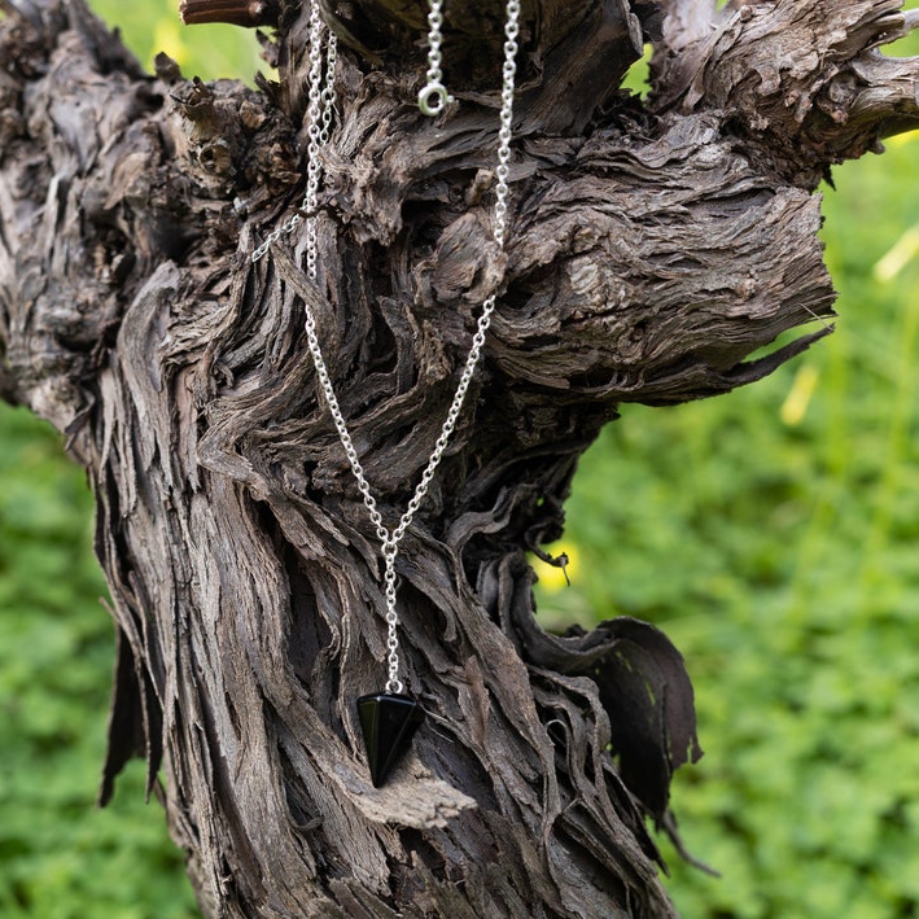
The distance from the camera to the black pendant located at [386, 730] is thirty-eight centimetres.
The length of the black pendant located at [386, 730] is about two centimetres.
Measured from the camera, the silver necklace located at [322, 96] is forty centimetres away.
